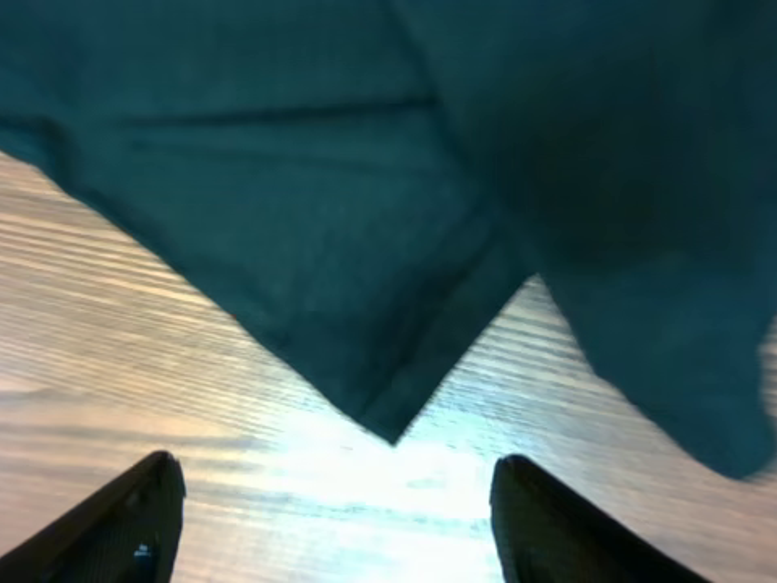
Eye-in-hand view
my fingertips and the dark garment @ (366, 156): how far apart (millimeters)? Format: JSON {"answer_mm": 118}
